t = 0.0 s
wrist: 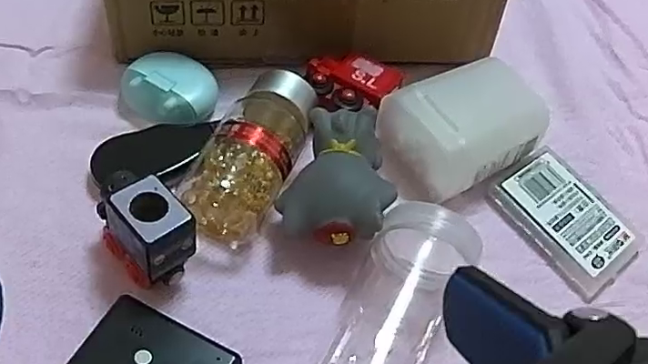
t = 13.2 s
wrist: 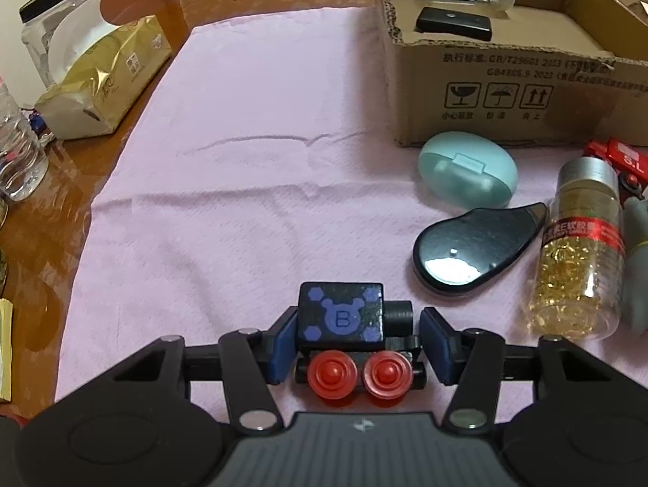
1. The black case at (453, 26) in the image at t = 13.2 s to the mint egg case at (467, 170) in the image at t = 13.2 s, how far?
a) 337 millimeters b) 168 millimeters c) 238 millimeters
b) 168 millimeters
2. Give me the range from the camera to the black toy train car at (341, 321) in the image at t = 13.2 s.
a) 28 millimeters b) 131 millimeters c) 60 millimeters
b) 131 millimeters
